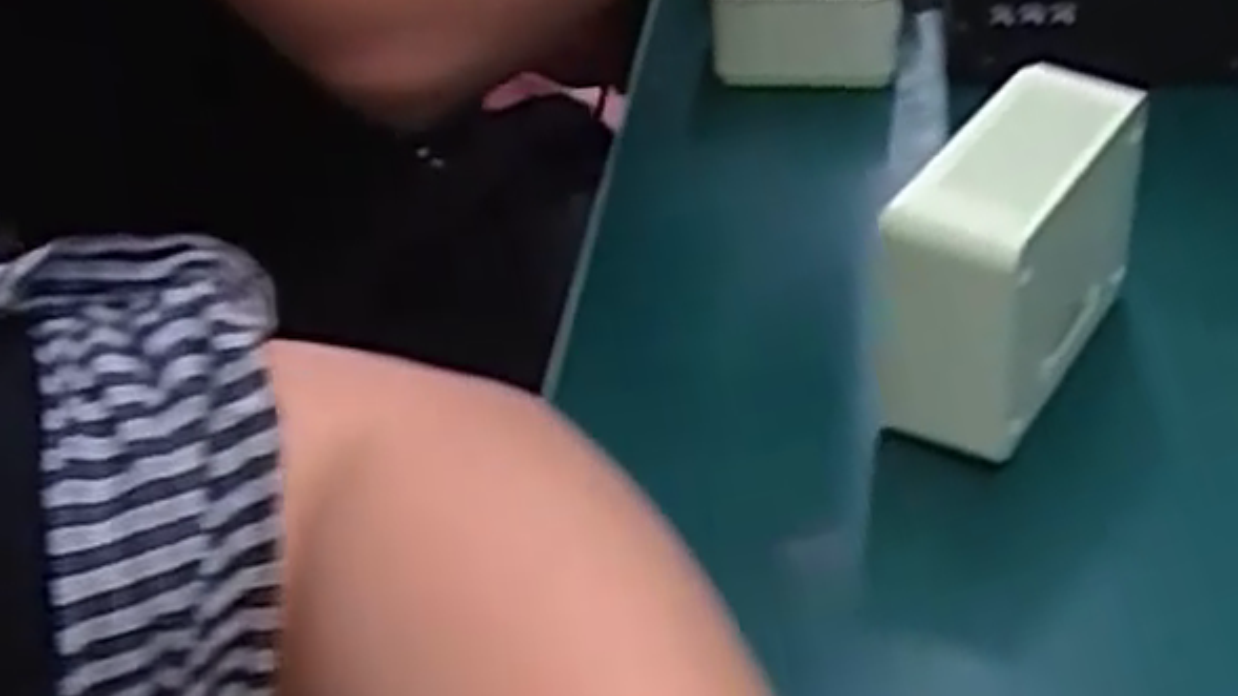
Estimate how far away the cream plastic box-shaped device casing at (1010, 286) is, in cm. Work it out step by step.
Endpoints: (1058, 65), (938, 445)
Actual size ≈ 15.8 cm
Apparent size = √((1058 − 938)² + (445 − 65)²) = 398 px
Focal length ≈ 1520 px
Depth = focal length × actual size / apparent size = 1520 × 15.8 / 398 = 60.3 cm
